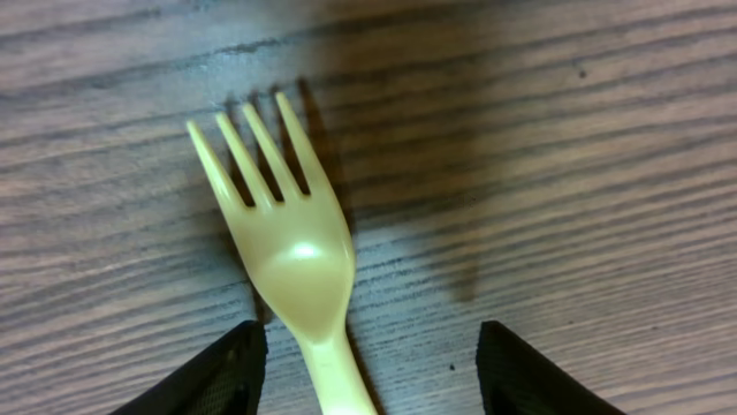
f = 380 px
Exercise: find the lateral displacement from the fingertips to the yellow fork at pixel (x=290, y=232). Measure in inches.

0.6in left

